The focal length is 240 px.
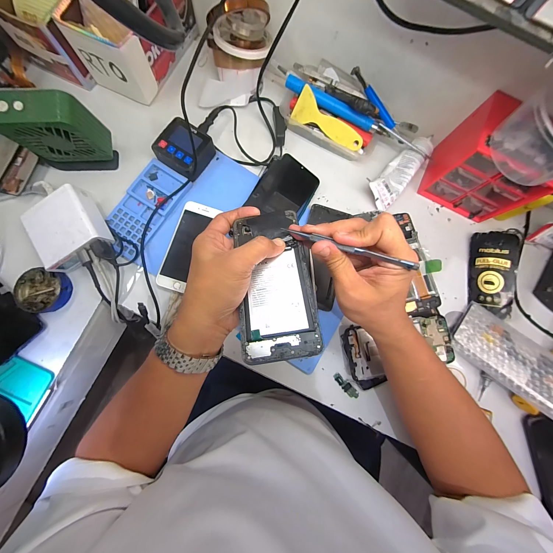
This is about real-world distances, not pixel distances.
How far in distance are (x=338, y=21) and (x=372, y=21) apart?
4.7cm

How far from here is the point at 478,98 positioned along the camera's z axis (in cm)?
35.0

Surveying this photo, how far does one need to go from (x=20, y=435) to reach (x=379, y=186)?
0.53m

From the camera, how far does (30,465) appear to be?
38.0 cm

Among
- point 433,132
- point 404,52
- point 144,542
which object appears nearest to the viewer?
point 144,542

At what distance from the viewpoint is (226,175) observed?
0.40 meters

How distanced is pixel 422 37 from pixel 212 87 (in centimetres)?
30.3

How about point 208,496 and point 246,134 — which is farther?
point 246,134

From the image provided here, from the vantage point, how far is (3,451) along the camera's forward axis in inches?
8.71

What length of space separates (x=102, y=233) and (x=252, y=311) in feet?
0.84

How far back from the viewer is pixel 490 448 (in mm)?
263

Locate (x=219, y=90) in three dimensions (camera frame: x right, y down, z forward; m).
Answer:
(-0.094, -0.306, 0.399)

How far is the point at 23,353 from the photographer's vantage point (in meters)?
0.34

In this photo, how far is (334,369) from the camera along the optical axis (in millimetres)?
368

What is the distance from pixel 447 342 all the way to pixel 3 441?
537mm

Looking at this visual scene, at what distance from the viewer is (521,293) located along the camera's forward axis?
0.40 meters

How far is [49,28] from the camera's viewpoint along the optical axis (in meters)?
0.32

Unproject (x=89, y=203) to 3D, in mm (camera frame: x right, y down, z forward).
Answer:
(-265, -104, 343)

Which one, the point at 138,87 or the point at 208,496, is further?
the point at 138,87

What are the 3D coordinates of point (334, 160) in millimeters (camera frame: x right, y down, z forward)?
(105, -209, 437)

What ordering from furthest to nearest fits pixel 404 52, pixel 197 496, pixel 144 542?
1. pixel 404 52
2. pixel 197 496
3. pixel 144 542

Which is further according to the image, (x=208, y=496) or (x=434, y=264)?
(x=434, y=264)

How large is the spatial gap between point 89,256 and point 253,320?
261 mm
